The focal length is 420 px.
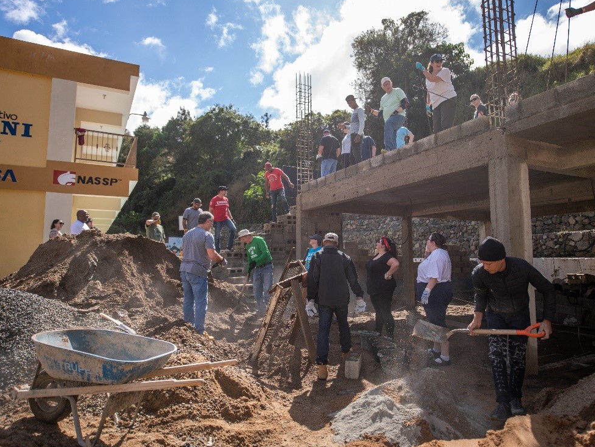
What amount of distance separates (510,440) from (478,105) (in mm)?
6895

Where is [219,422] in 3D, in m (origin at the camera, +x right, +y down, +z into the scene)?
(-0.74, 1.87, 3.96)

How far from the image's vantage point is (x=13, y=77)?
426 inches

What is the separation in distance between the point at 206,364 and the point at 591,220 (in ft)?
51.4

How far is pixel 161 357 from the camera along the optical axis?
3.24 m

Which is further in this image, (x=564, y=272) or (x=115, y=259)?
(x=564, y=272)

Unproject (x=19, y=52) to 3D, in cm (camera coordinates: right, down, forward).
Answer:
(-713, -439, 1084)

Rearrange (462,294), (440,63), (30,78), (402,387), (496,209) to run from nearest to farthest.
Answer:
(402,387)
(496,209)
(440,63)
(30,78)
(462,294)

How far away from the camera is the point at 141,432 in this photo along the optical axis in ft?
12.1

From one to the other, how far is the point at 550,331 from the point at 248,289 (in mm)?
7362

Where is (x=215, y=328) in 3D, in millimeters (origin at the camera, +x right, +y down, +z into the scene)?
(-1484, 1902, 7633)

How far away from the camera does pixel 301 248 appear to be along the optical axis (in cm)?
1031

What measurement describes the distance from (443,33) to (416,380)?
24.5 meters

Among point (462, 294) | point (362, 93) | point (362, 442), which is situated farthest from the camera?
point (362, 93)

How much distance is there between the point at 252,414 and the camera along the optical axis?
4.25m

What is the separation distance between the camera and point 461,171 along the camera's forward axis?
650cm

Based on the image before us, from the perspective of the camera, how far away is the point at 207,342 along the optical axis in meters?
5.71

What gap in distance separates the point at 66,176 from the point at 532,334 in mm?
11347

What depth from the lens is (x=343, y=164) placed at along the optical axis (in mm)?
10030

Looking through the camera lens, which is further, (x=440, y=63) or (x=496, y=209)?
(x=440, y=63)

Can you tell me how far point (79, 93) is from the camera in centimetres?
1262

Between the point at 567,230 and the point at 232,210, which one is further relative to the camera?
the point at 232,210

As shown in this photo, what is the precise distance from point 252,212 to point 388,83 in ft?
57.2
